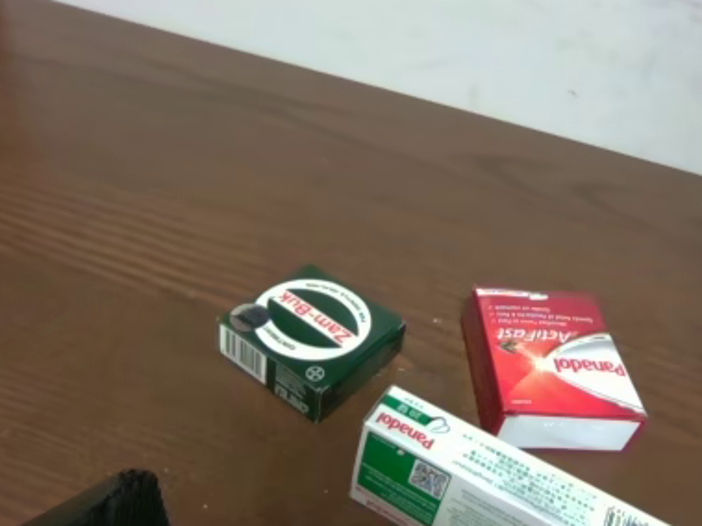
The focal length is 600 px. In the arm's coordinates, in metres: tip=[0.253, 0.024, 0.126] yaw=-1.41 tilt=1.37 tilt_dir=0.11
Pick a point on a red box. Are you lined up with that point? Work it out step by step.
Red box: at (552, 367)
Going straight down, the gripper lands: below the image
Offset right in the image ~ 0.082 m
Offset up in the image ~ 0.150 m
Image right, in the arm's axes = (cos(yaw), sin(yaw)) = (cos(-1.41), sin(-1.41)) = (0.160, -0.987)
Image up, in the arm's axes = (-sin(yaw), cos(yaw)) = (0.987, 0.160)
Move = offset right * image right + offset up * image up = 0.082 * (0.160, -0.987) + 0.150 * (0.987, 0.160) = (0.161, -0.057) m
New position = tip + move = (0.253, 0.024) + (0.161, -0.057) = (0.414, -0.033) m
Length of the move = sqrt(0.161**2 + (-0.057)**2) = 0.171 m
Lined up (within 0.02 m)? 0.171 >= 0.02, so no
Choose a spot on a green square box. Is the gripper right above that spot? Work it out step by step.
Green square box: at (312, 341)
Going straight down, the gripper lands: below the image
Offset right in the image ~ -0.033 m
Offset up in the image ~ 0.148 m
Image right, in the arm's axes = (cos(yaw), sin(yaw)) = (cos(-1.41), sin(-1.41)) = (0.160, -0.987)
Image up, in the arm's axes = (-sin(yaw), cos(yaw)) = (0.987, 0.160)
Move = offset right * image right + offset up * image up = -0.033 * (0.160, -0.987) + 0.148 * (0.987, 0.160) = (0.141, 0.056) m
New position = tip + move = (0.253, 0.024) + (0.141, 0.056) = (0.394, 0.080) m
Length of the move = sqrt(0.141**2 + 0.056**2) = 0.152 m
Lined up (within 0.02 m)? 0.152 >= 0.02, so no
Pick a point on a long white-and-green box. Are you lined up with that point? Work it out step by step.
Long white-and-green box: at (525, 499)
Going straight down, the gripper lands: below the image
Offset right in the image ~ 0.052 m
Offset up in the image ~ 0.063 m
Image right, in the arm's axes = (cos(yaw), sin(yaw)) = (cos(-1.41), sin(-1.41)) = (0.160, -0.987)
Image up, in the arm's axes = (-sin(yaw), cos(yaw)) = (0.987, 0.160)
Move = offset right * image right + offset up * image up = 0.052 * (0.160, -0.987) + 0.063 * (0.987, 0.160) = (0.071, -0.041) m
New position = tip + move = (0.253, 0.024) + (0.071, -0.041) = (0.324, -0.017) m
Length of the move = sqrt(0.071**2 + (-0.041)**2) = 0.082 m
Lined up (within 0.02 m)? 0.082 >= 0.02, so no
